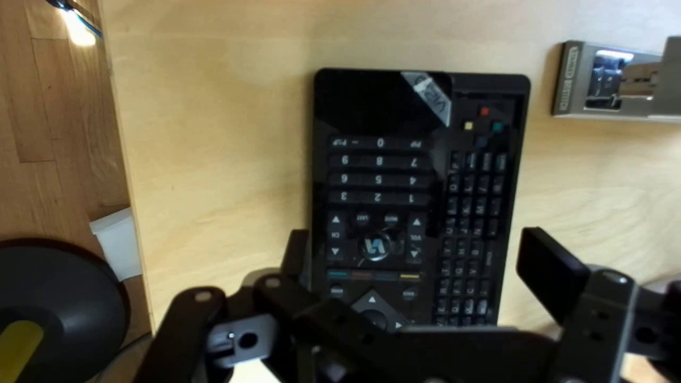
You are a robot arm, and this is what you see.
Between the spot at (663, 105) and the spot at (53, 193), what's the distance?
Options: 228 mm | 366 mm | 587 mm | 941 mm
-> 941 mm
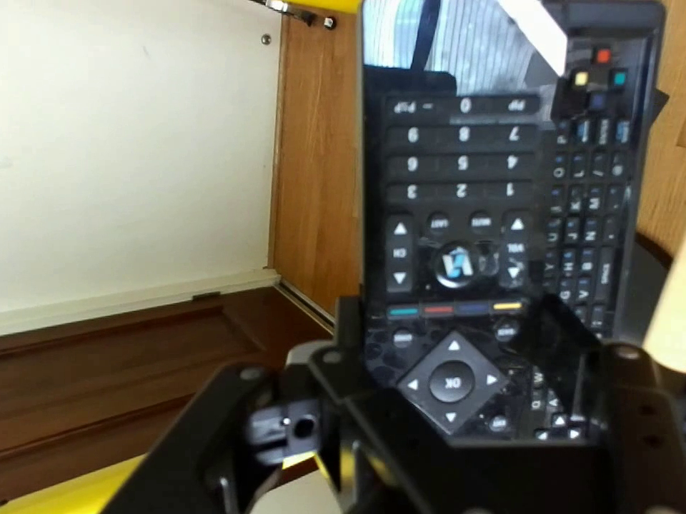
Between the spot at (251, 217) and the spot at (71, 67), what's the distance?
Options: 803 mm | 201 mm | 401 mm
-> 803 mm
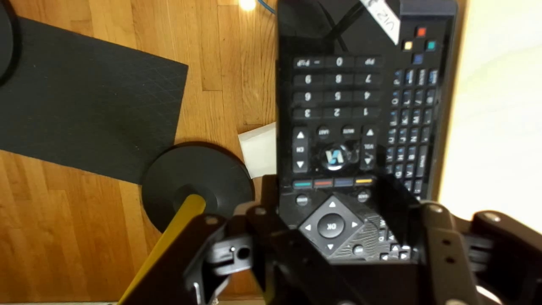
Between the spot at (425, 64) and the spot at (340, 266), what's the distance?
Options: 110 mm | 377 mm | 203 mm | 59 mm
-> 110 mm
